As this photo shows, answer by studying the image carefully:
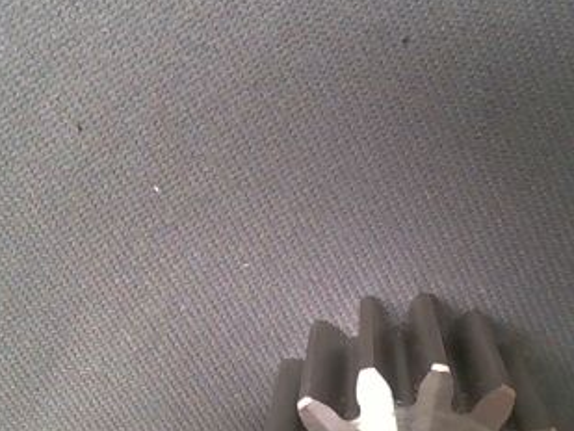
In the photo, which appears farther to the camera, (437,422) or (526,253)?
(526,253)

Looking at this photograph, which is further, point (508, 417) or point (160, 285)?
point (160, 285)

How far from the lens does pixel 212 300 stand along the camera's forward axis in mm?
109

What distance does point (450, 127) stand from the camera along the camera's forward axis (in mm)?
100

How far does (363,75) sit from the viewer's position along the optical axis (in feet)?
0.326

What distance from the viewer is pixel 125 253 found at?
109 mm

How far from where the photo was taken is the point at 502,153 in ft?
0.328

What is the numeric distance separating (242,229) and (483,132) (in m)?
0.037

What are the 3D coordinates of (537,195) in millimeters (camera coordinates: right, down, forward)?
(36, -3, 101)

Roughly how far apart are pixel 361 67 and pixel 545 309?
45mm

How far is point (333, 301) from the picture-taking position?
0.353ft

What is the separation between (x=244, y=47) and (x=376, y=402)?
1.99 inches

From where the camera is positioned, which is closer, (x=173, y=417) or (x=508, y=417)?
(x=508, y=417)

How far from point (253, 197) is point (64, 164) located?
0.027 metres

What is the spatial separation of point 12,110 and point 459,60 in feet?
0.204

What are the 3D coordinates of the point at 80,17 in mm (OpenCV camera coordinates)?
(-27, -26, 101)

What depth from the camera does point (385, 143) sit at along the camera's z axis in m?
0.101

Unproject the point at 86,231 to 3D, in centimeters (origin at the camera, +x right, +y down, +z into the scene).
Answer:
(-2.9, 0.3, 10.8)

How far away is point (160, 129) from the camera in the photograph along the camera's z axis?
104 mm

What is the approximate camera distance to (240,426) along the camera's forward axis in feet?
0.374
